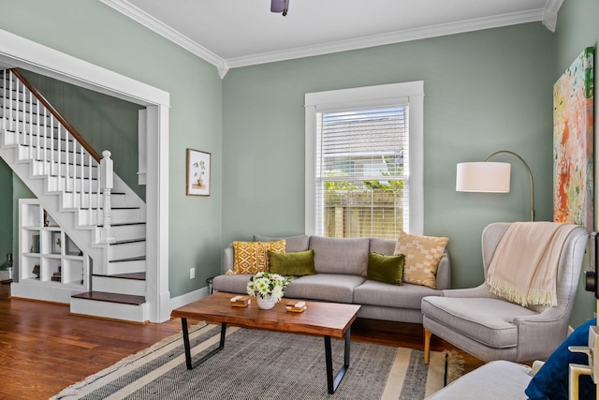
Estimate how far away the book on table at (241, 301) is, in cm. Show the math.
Edges: (230, 301), (251, 301)
Real span ≈ 15.3 cm
Apparent span = 251 - 230 = 21 px
Focal length ≈ 390 px
Depth = focal length × real span / apparent span = 390 × 15.3 / 21 = 284.1 cm
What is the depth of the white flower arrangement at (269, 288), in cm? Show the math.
Edges: (247, 282), (285, 289)
Real span ≈ 26.9 cm
Apparent span = √((285 - 247)² + (289 - 282)²) = 39 px
Depth = focal length × real span / apparent span = 390 × 26.9 / 39 = 269.0 cm
